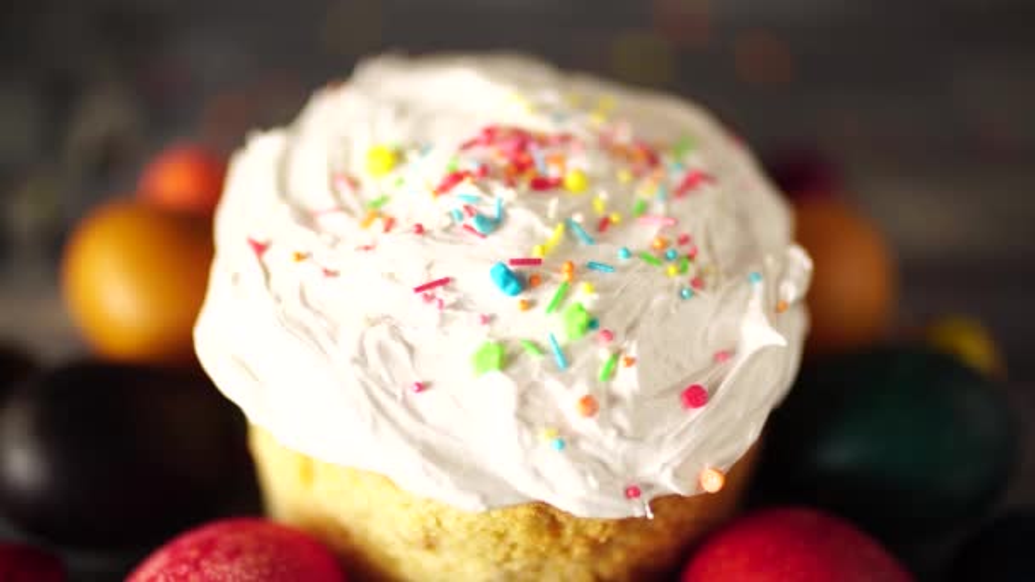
Compute the depth of the orange egg at 138,279 in camera coordinates.
a. 67 centimetres
b. 42 centimetres
c. 107 centimetres
d. 172 centimetres
-> b. 42 centimetres
What's the spatial distance between the orange egg at 138,279 and the green egg at 892,439?
a. 3 centimetres
b. 19 centimetres
c. 6 centimetres
d. 11 centimetres
-> b. 19 centimetres
Work out how far the red egg at 184,179 is from the white cream swirl at 405,233.
a. 9 centimetres
b. 5 centimetres
c. 14 centimetres
d. 3 centimetres
-> c. 14 centimetres
I need to know: is the red egg at 184,179 nearer the camera than the spot at 486,467 is?
a. No
b. Yes
-> a. No
